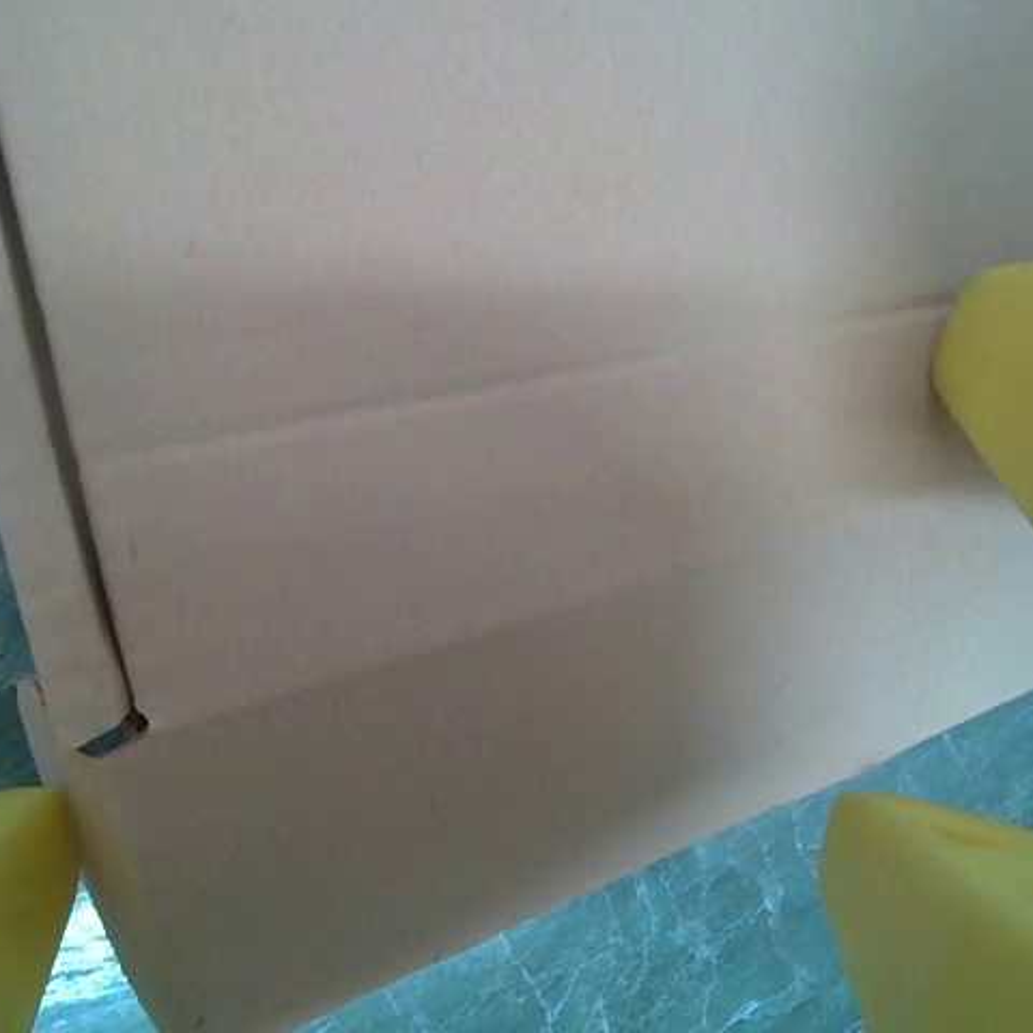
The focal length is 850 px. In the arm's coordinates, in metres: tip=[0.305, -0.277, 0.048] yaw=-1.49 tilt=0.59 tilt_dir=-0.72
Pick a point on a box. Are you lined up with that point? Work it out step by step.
Box: at (515, 539)
Spot straight below the gripper: (443, 827)
Error right in the picture ~ 0.009 m
Error up in the picture ~ 0.032 m
Picture right, in the arm's axes = (cos(yaw), sin(yaw)) = (cos(-1.49), sin(-1.49)) = (0.081, -0.997)
Picture up, in the arm's axes = (-sin(yaw), cos(yaw)) = (0.997, 0.081)
Move = error right * picture right + error up * picture up = 0.009 * (0.081, -0.997) + 0.032 * (0.997, 0.081) = (0.033, -0.006) m
Goal = tip + move = (0.305, -0.277) + (0.033, -0.006) = (0.338, -0.283) m
Length of the move = sqrt(0.033**2 + (-0.006)**2) = 0.034 m
Lined up (within 0.02 m)? 0.034 >= 0.02, so no
